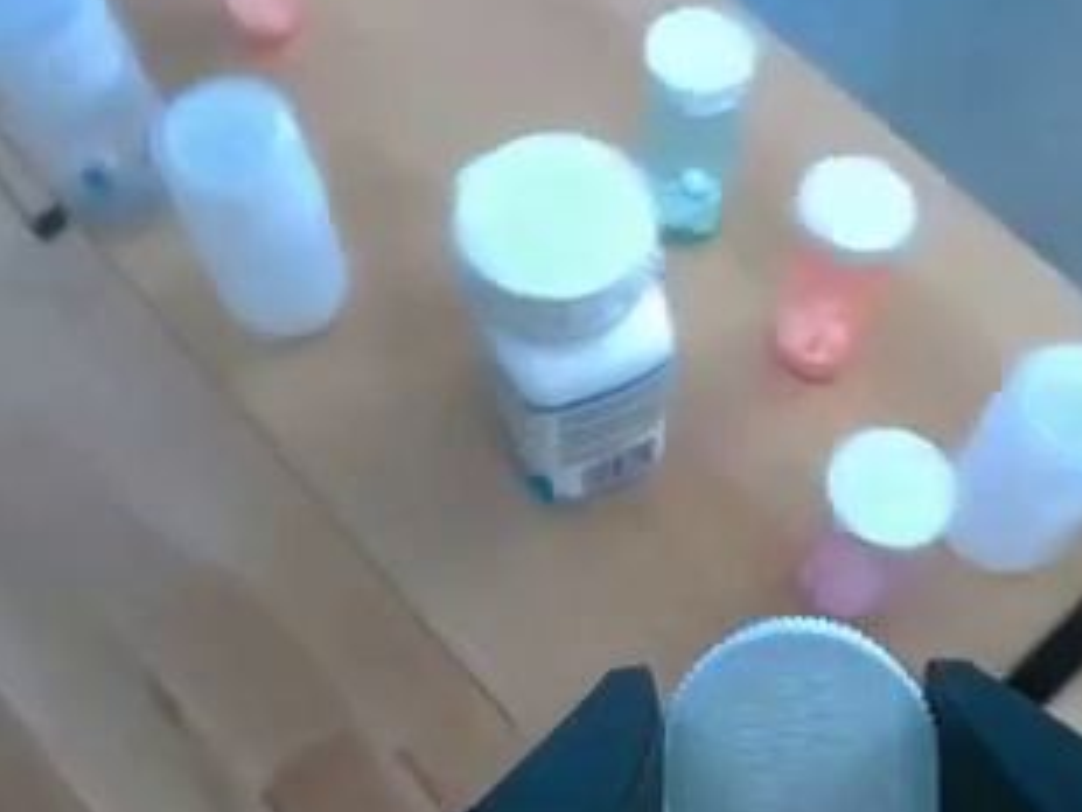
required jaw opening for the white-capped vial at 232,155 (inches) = 1.3
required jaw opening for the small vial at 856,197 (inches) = 0.9
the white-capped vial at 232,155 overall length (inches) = 2.5
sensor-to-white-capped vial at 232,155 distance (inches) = 9.7
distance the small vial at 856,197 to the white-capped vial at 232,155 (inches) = 5.4
